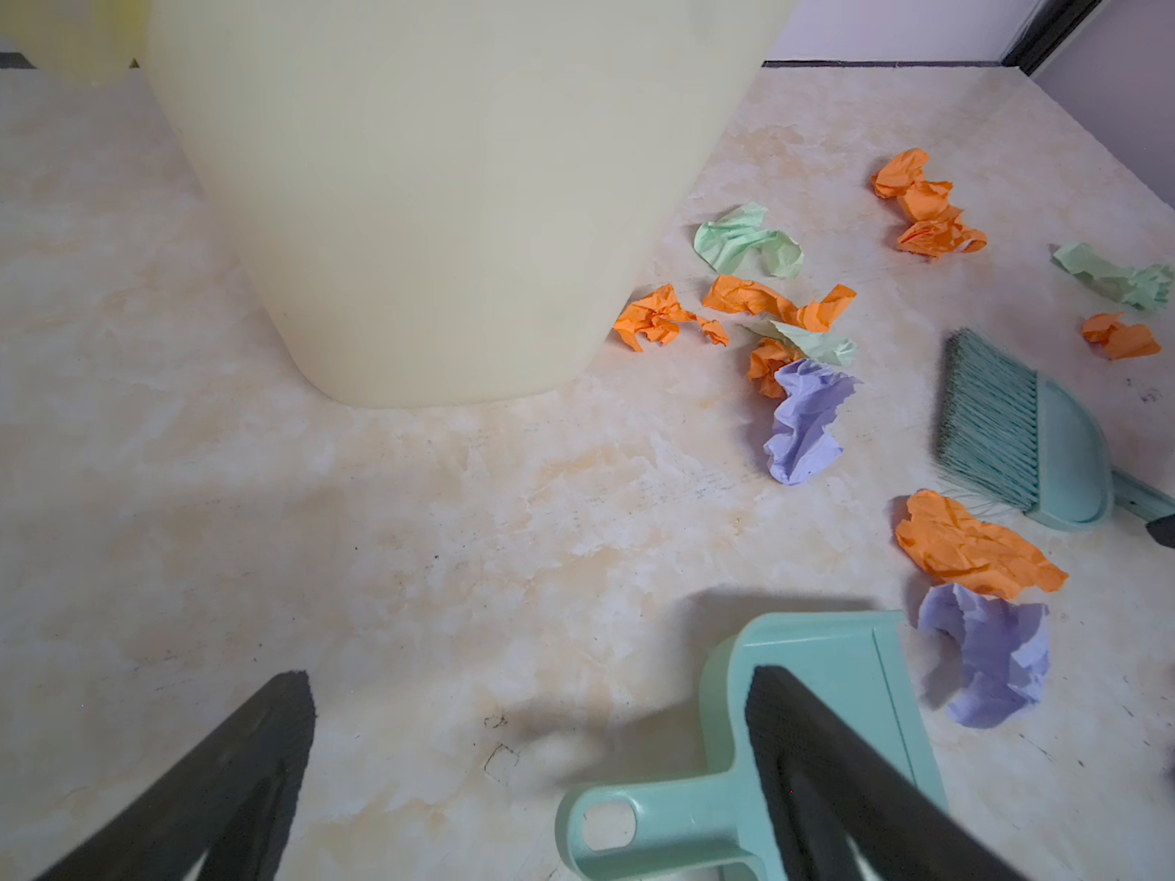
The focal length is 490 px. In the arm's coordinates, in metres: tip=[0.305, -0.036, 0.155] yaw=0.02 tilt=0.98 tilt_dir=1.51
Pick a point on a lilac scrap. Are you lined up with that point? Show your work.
Lilac scrap: pixel (1000, 631)
Going straight down, the gripper lands at: (479, 714)
Gap right in the image ~ 0.265 m
Gap up in the image ~ 0.032 m
Image right, in the arm's axes = (cos(yaw), sin(yaw)) = (cos(0.02), sin(0.02)) = (1.000, 0.020)
Image up, in the arm's axes = (-sin(yaw), cos(yaw)) = (-0.020, 1.000)
Move = gap right * image right + gap up * image up = 0.265 * (1.000, 0.020) + 0.032 * (-0.020, 1.000) = (0.264, 0.037) m
New position = tip + move = (0.305, -0.036) + (0.264, 0.037) = (0.569, 0.001) m
Distance to move = sqrt(0.264**2 + 0.037**2) = 0.267 m
Lined up (within 0.02 m)? 0.267 >= 0.02, so no
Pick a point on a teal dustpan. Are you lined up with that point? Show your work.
Teal dustpan: pixel (702, 818)
Going straight down, the gripper lands at: (479, 714)
Gap right in the image ~ 0.088 m
Gap up in the image ~ -0.035 m
Image right, in the arm's axes = (cos(yaw), sin(yaw)) = (cos(0.02), sin(0.02)) = (1.000, 0.020)
Image up, in the arm's axes = (-sin(yaw), cos(yaw)) = (-0.020, 1.000)
Move = gap right * image right + gap up * image up = 0.088 * (1.000, 0.020) + (-0.035) * (-0.020, 1.000) = (0.089, -0.033) m
New position = tip + move = (0.305, -0.036) + (0.089, -0.033) = (0.394, -0.069) m
Distance to move = sqrt(0.089**2 + (-0.033)**2) = 0.095 m
Lined up (within 0.02 m)? 0.095 >= 0.02, so no
